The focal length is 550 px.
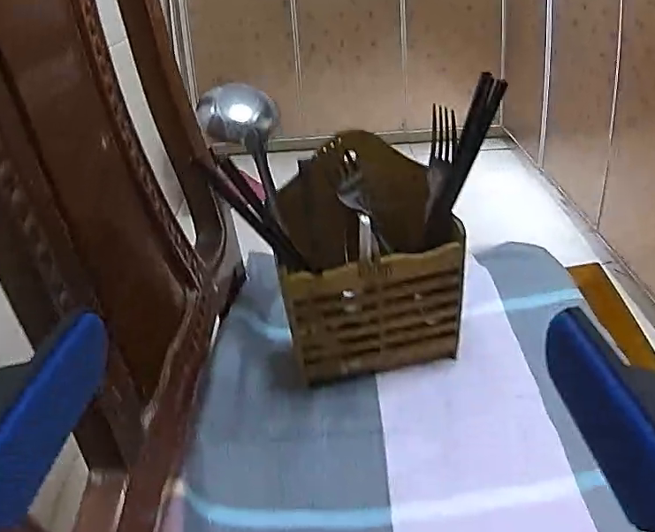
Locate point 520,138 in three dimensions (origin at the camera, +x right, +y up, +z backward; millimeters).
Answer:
(668, 422, -1758)

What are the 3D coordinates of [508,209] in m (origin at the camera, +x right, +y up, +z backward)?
(0.531, 0.154, -1.530)

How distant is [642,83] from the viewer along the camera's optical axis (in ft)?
3.130

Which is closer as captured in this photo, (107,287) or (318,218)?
(107,287)

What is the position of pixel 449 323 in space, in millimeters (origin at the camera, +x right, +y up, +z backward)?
(101, -50, -449)

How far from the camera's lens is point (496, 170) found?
5.756 ft

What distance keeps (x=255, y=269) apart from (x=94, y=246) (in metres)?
0.287

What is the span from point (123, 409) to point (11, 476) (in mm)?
234

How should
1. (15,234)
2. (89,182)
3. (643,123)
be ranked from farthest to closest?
(643,123)
(89,182)
(15,234)

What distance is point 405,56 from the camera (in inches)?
70.73

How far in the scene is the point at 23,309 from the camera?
0.248 metres

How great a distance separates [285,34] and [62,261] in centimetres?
168.7

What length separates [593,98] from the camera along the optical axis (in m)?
1.190

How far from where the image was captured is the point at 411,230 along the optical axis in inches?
17.84

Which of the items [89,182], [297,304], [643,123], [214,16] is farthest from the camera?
[214,16]

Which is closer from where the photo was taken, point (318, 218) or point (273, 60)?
point (318, 218)

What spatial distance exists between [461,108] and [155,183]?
67.93 inches

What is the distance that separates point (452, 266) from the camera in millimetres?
412

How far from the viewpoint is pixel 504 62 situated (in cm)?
179.3

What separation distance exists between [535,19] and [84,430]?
1631mm

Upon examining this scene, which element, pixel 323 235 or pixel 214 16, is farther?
pixel 214 16

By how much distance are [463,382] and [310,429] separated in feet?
0.438

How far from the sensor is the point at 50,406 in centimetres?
9.0
